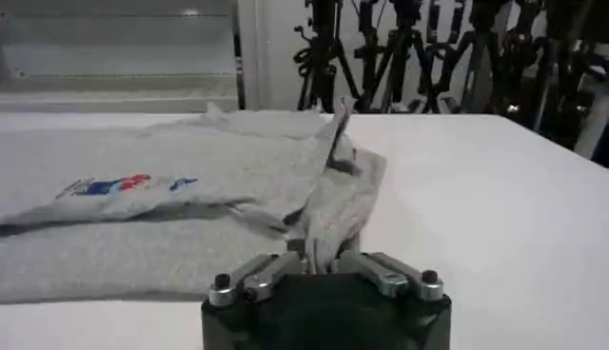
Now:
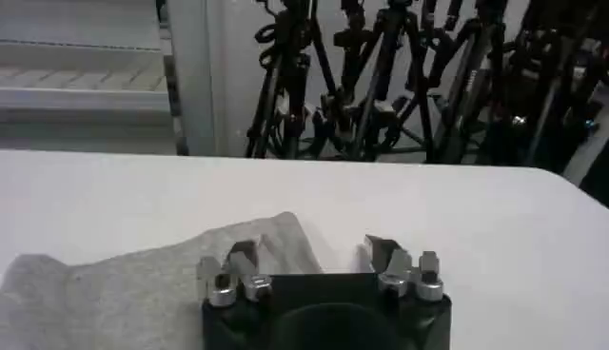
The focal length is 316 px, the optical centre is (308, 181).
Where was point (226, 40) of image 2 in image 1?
[272, 62]
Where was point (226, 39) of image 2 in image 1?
[272, 61]
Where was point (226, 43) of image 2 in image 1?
[272, 64]
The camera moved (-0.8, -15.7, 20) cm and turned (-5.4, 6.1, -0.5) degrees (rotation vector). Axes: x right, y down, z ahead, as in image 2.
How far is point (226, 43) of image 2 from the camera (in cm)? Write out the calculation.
Match in image 1: (272, 64)
Lens distortion: small
Without the rotation = (272, 64) rotated by (5.4, -6.1, 0.5) degrees = (236, 26)
Disparity in y = 26 - 43 = -17 px
Pixels from centre = 26 - 181 = -155 px
Depth = (focal length * move down - pixels from centre * move ahead) / disparity = (316 * (-15.7) - (-155) * 20) / (-17) = (-4961.2 - (-3100)) / (-17) = -1861.2 / (-17) = 109.5 cm
